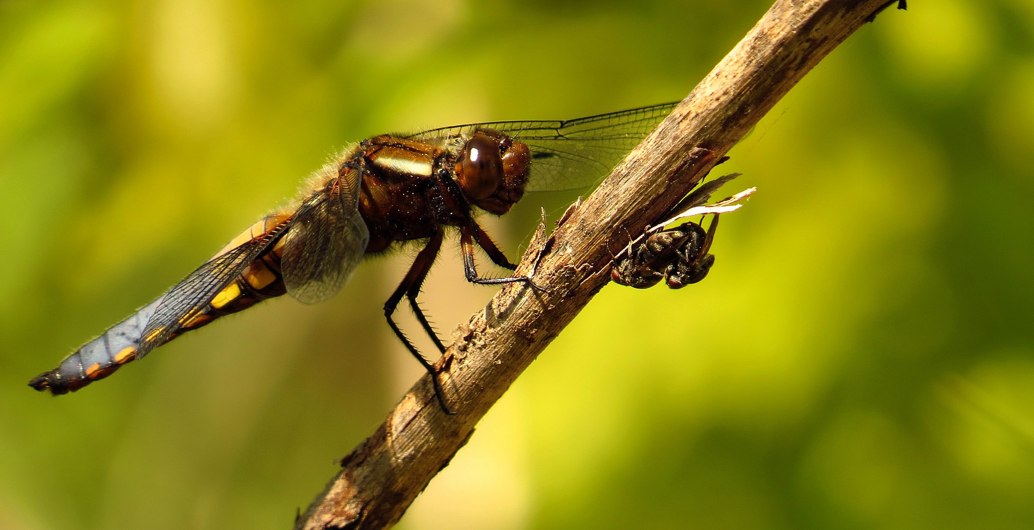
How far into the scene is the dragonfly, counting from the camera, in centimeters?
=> About 6.2 cm.
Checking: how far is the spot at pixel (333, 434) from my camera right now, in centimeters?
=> About 9.2 cm.
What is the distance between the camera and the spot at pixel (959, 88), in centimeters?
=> About 6.2 cm.
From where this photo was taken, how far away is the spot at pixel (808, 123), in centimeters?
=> About 6.7 cm.
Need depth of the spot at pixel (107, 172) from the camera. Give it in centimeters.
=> About 8.7 cm.
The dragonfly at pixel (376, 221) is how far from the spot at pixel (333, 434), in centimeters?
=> About 4.0 cm.
